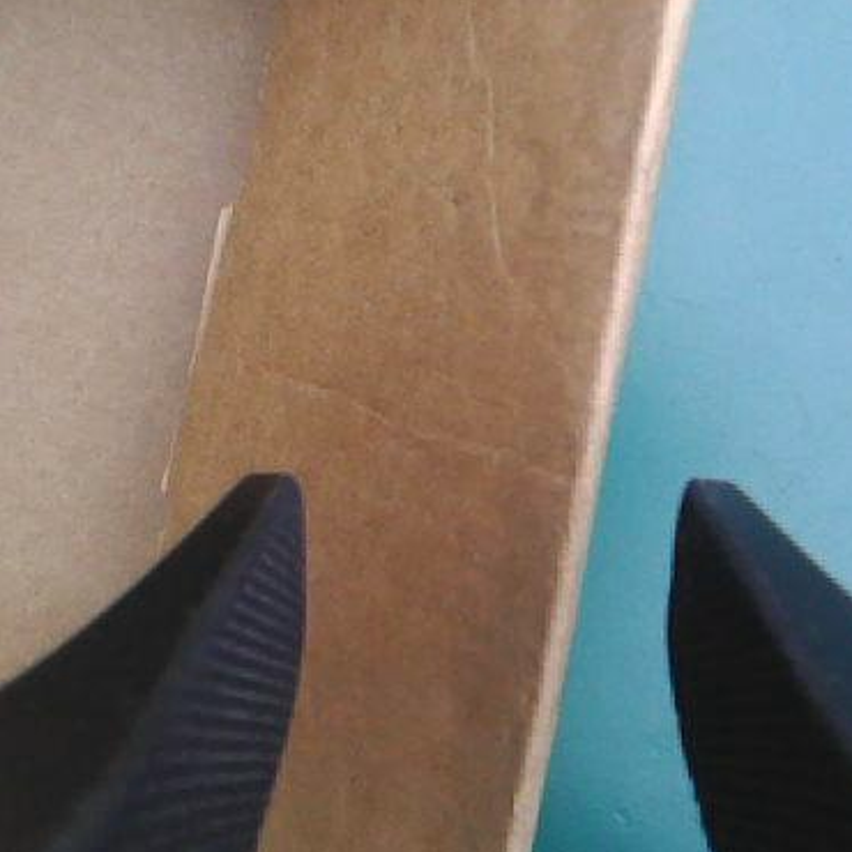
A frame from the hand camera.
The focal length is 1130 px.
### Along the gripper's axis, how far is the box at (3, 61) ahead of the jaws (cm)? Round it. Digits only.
14

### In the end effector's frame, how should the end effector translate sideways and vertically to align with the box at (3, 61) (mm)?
left 103, up 26

